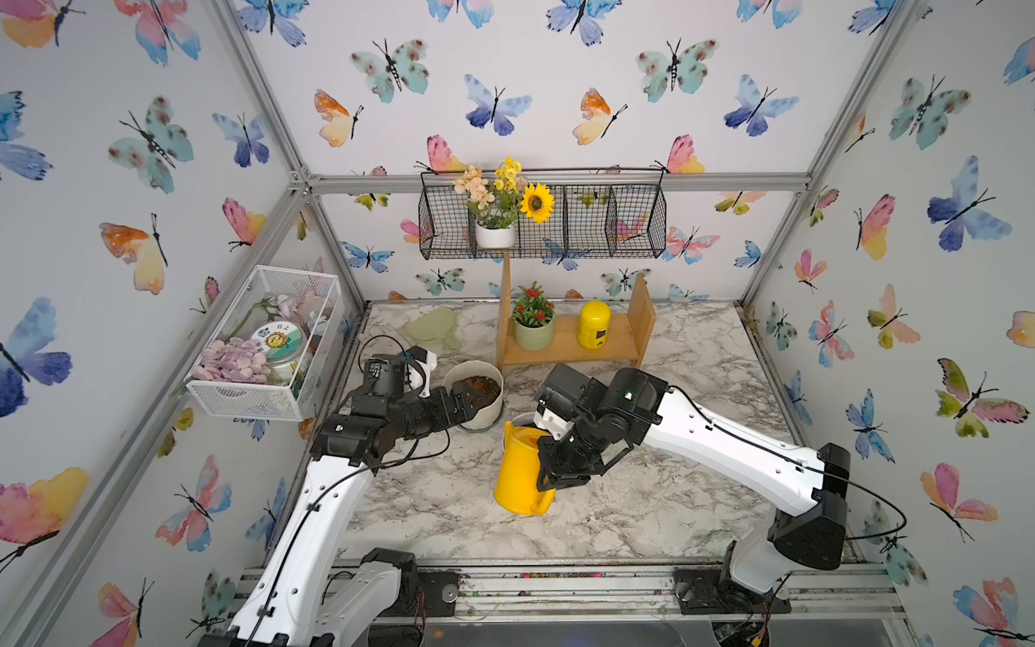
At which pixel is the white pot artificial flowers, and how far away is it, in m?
(495, 207), 0.968 m
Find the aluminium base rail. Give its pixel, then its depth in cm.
(488, 589), 76.8 cm
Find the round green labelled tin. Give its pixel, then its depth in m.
(278, 341), 0.667 m
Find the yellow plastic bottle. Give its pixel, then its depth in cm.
(595, 316), 95.9 cm
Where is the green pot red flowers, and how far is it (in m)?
(533, 314), 0.938 m
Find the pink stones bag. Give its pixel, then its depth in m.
(234, 359), 0.606 m
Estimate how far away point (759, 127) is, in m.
0.88
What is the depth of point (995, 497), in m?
0.62
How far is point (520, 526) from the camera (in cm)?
83.6
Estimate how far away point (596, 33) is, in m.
0.76
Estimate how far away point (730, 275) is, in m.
1.18
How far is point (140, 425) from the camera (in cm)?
53.9
